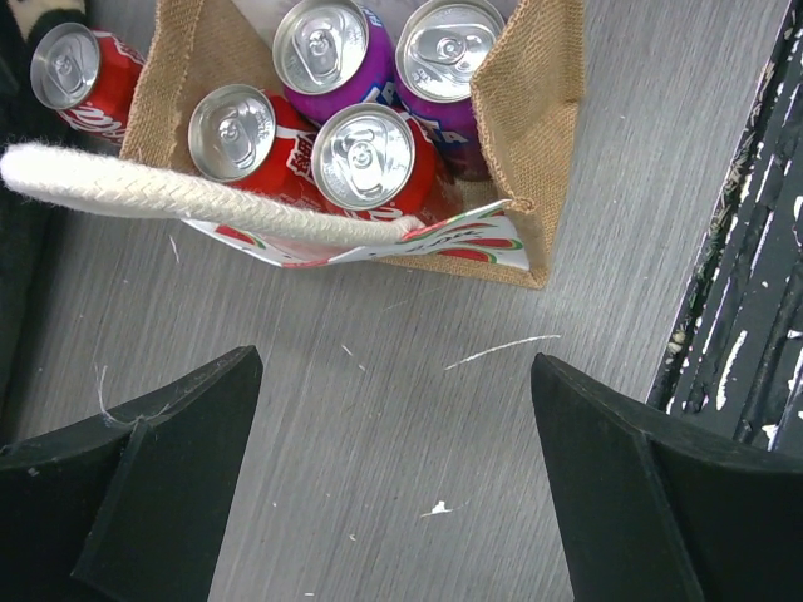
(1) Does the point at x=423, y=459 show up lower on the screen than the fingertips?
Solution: Yes.
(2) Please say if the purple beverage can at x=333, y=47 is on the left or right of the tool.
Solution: Left.
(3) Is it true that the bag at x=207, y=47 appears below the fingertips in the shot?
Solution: No.
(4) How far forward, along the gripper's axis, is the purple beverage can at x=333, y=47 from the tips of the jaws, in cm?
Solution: 17.8 centimeters.
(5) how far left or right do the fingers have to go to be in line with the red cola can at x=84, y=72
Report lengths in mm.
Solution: Left: 191 millimeters.
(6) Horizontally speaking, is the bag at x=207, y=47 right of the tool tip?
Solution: No.
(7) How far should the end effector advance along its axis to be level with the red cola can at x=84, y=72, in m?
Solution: 0.212 meters.
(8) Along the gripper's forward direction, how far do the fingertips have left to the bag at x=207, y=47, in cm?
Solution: 20.2 centimeters.
